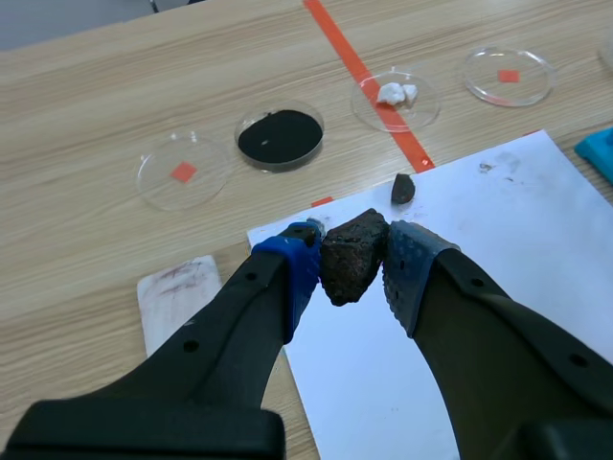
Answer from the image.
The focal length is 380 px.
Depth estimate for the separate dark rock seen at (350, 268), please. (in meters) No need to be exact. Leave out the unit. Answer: 0.13
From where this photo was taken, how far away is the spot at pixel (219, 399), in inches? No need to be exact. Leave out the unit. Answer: 3
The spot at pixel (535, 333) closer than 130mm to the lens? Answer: Yep
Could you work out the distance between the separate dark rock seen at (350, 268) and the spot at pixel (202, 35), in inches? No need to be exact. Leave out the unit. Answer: 18
